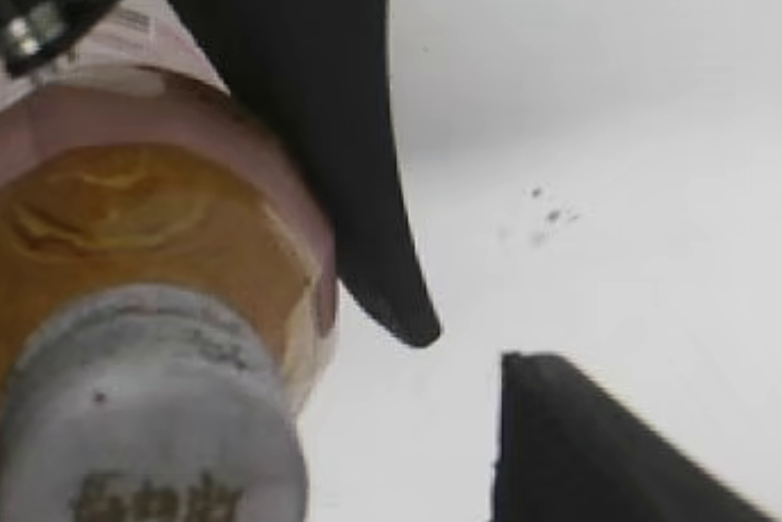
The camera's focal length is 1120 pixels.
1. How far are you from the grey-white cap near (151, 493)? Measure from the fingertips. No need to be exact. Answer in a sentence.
From the end effector fingertips to the grey-white cap near (151, 493) it is 2 cm.
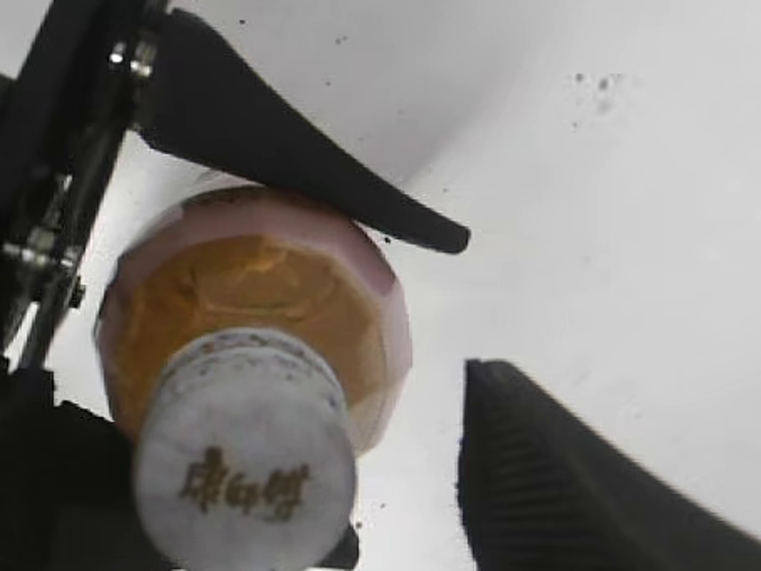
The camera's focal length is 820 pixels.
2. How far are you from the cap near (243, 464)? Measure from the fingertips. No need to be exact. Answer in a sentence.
From the end effector fingertips to the cap near (243, 464) it is 2 cm.
